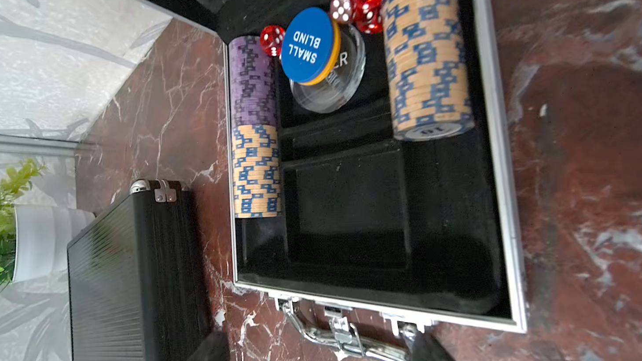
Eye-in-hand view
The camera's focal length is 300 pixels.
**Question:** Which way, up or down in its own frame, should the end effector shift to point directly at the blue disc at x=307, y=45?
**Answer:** Up.

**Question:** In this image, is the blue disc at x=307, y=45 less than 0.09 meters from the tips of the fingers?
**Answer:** No.

